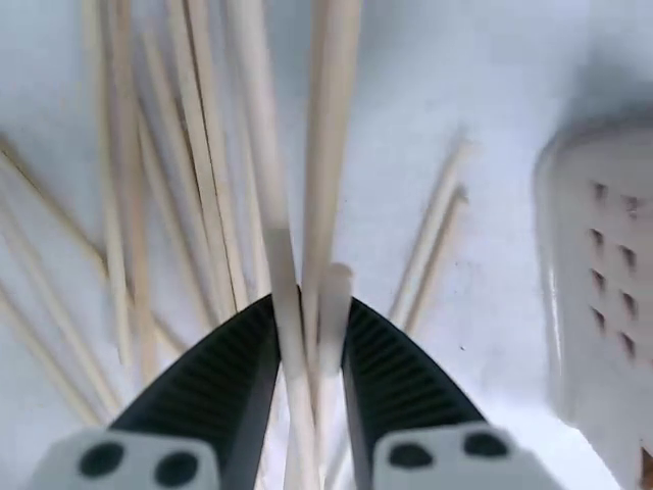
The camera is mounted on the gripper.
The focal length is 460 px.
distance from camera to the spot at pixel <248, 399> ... 3.7 in
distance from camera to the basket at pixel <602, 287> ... 6.1 in
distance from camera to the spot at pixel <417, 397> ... 3.6 in
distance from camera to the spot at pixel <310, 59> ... 6.3 in
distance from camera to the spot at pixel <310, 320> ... 5.1 in
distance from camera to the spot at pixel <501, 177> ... 7.1 in
